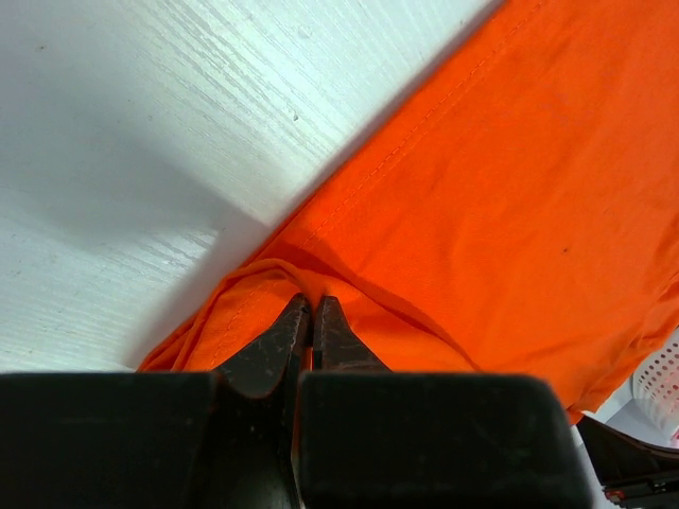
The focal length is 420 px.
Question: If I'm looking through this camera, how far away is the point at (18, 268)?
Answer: 12.4 centimeters

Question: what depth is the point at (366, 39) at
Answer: 13.4 centimeters

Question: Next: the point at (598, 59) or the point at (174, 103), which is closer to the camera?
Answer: the point at (174, 103)

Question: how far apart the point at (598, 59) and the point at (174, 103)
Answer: 18.8 centimeters

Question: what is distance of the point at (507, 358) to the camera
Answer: 33.8 centimeters

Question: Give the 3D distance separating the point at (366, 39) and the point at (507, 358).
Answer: 28.8 centimeters

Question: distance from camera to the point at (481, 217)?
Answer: 21.5 centimeters

